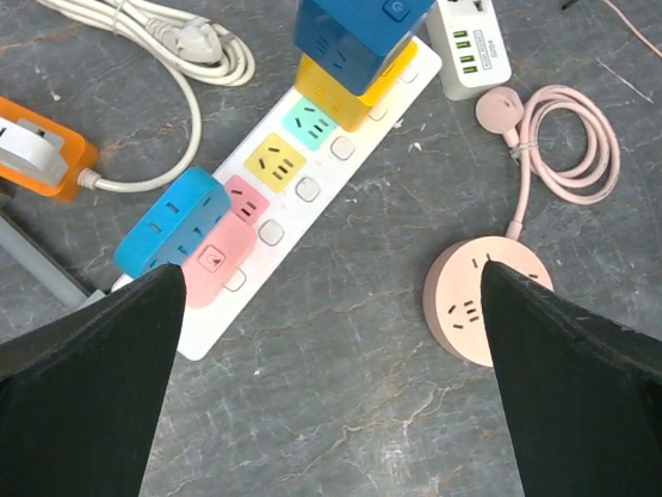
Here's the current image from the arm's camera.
- If the gripper and the white power strip near 208,335 were listed in the camera's left-to-right order, would the white power strip near 208,335 come first?
= yes
- Measuring the pink adapter near 217,261's sideways offset from the gripper along the camera's left-to-right axis, is it positive or negative?
= negative
- To spot the pink adapter near 217,261 near the end of an edge-to-edge sweep of the photo, should the sweep begin at the left or right edge?
= right
- If this photo were flipped upside down, would the white power strip near 208,335 appear above the blue adapter near 172,222?
= yes
- Told to pick the object farther left in the photo, which should the robot choose: the blue adapter near 172,222 or the yellow cube near 342,96?
= the blue adapter
